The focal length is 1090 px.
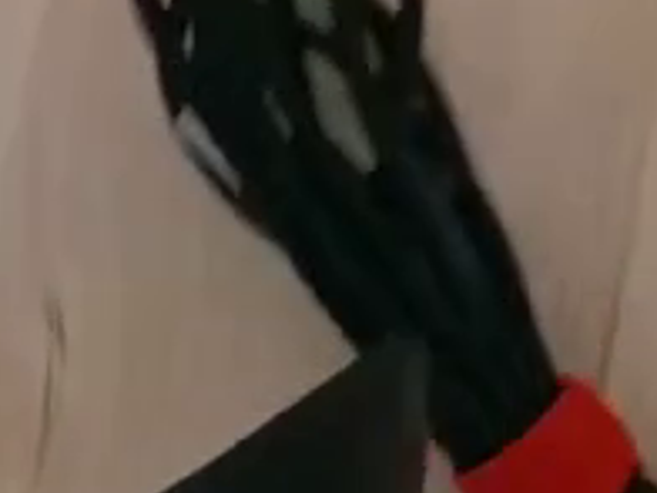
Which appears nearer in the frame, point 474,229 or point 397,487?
point 397,487

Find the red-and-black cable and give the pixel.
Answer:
(551, 461)

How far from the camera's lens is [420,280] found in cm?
14.2

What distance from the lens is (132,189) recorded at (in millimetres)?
167

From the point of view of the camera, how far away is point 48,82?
0.170 meters

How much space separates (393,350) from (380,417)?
0.055 ft

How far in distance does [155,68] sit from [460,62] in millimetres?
44

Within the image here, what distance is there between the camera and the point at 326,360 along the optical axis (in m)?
0.161

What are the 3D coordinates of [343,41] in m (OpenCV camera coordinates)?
(0.003, -0.028, 0.150)

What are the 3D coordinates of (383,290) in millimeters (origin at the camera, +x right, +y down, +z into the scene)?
(8, 6, 144)

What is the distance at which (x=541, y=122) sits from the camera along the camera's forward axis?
15.4cm

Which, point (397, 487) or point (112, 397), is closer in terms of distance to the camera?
point (397, 487)

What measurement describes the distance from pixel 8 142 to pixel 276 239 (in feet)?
0.146

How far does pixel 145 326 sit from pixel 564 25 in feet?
0.245

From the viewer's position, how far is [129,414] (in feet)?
0.539

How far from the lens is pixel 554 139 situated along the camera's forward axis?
0.153 meters

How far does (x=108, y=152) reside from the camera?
168mm
